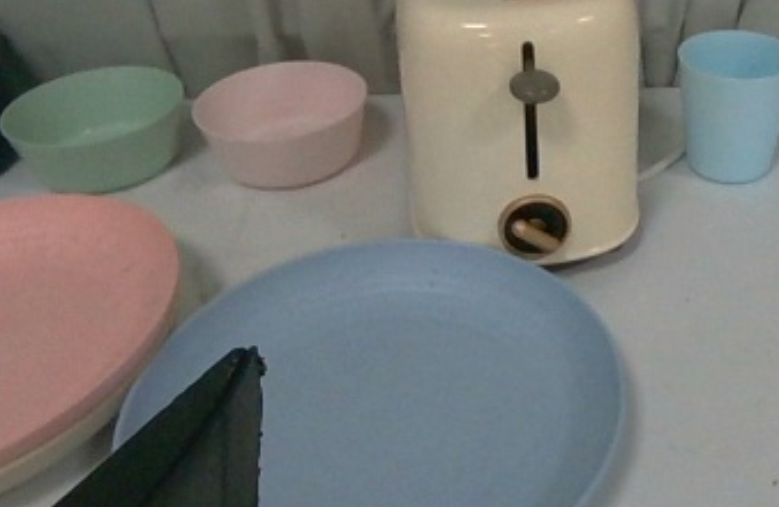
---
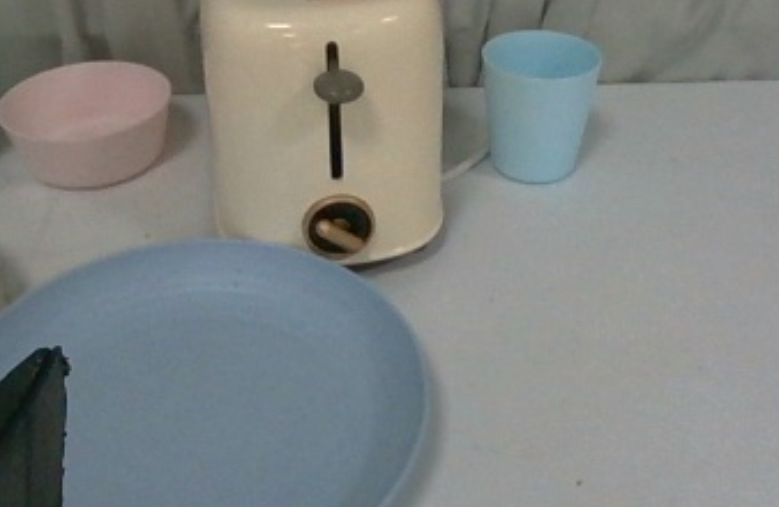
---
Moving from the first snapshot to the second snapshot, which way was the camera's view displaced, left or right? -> right
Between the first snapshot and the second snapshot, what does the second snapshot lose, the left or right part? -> left
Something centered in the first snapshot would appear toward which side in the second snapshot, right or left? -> left
